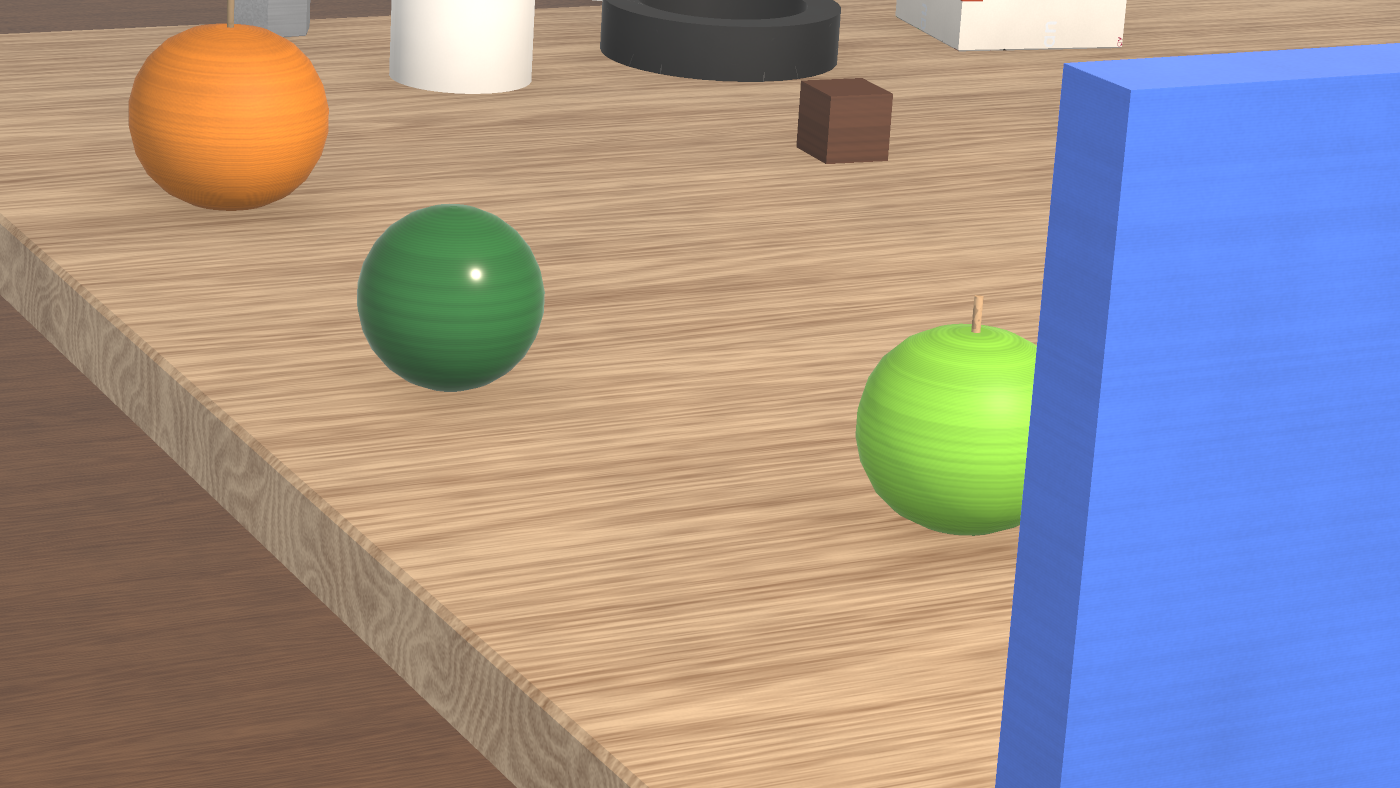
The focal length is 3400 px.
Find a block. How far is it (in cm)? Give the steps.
Position in the image: (844, 120)
Edges: (798, 117), (890, 124)
Size in the image = √((890 − 798)² + (124 − 117)²) = 92 px
Actual size ≈ 3.7 cm
Distance from the camera = focal length × actual size / size in the image = 3400 × 3.7 / 92 = 136.7 cm
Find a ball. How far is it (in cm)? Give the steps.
Position in the image: (450, 297)
Edges: (432, 206), (469, 389)
Size in the image = √((469 − 432)² + (389 − 206)²) = 187 px
Actual size ≈ 5.6 cm
Distance from the camera = focal length × actual size / size in the image = 3400 × 5.6 / 187 = 101.8 cm
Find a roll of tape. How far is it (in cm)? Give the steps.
Position in the image: (723, 44)
Edges: (600, 41), (838, 41)
Size in the image = 838 − 600 = 238 px
Actual size ≈ 10.4 cm
Distance from the camera = focal length × actual size / size in the image = 3400 × 10.4 / 238 = 148.6 cm
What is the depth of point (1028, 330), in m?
1.131
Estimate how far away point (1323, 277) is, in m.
0.589
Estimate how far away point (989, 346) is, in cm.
92.2
